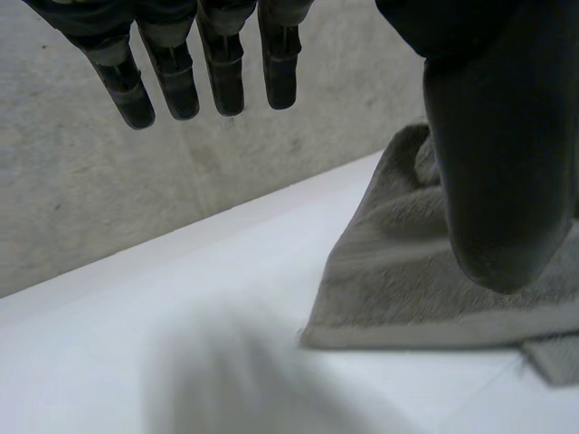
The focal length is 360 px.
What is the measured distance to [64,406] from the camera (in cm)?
24.1

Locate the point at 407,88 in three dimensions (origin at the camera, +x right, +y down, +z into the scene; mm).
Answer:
(269, -303, 812)

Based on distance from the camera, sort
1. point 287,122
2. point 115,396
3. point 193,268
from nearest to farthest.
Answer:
1. point 115,396
2. point 193,268
3. point 287,122

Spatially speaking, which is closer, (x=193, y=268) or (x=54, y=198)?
(x=193, y=268)

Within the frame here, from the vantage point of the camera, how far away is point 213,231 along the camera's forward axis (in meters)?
0.546

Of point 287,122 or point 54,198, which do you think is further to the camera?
point 287,122

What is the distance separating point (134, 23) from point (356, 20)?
17.00 inches

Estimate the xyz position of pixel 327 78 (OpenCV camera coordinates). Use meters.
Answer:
(0.074, -0.286, 0.713)

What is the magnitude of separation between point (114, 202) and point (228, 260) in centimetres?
27.4

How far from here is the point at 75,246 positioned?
55.6cm

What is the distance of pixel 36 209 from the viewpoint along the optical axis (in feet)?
1.723

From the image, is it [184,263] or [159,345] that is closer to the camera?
[159,345]

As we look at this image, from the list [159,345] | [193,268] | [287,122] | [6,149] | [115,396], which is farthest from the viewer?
[287,122]

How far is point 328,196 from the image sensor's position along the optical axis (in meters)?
0.566

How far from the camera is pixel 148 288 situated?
398 millimetres

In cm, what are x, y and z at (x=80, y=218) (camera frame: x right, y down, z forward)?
(-33.0, -0.3, 55.4)

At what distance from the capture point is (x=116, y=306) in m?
0.375

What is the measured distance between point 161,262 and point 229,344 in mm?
249

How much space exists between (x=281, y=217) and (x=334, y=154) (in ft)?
0.924

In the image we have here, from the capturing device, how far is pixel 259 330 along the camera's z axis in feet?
0.898

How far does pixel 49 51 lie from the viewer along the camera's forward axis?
1.649 feet

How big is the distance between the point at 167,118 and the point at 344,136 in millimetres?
358
